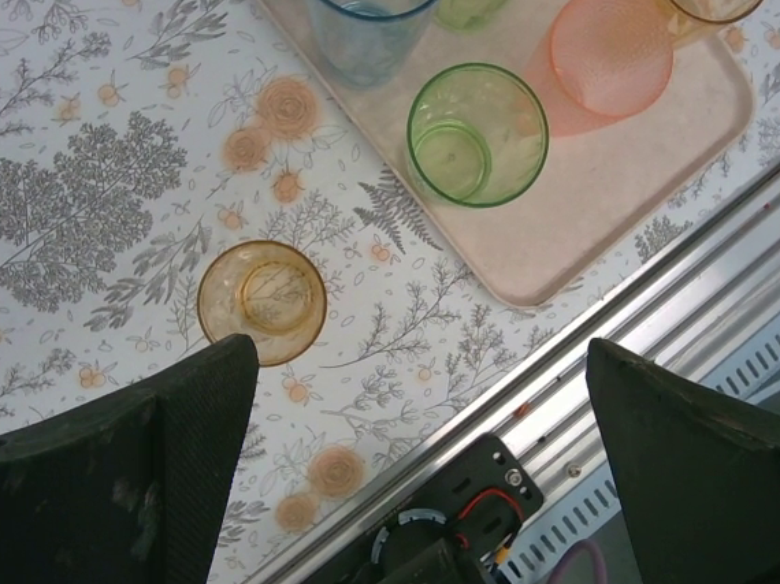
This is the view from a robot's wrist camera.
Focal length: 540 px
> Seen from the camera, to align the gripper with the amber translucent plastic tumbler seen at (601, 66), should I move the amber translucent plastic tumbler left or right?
Left.
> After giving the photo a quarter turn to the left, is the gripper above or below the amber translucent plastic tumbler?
Below.
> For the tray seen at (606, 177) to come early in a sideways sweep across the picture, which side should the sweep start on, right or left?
Right.
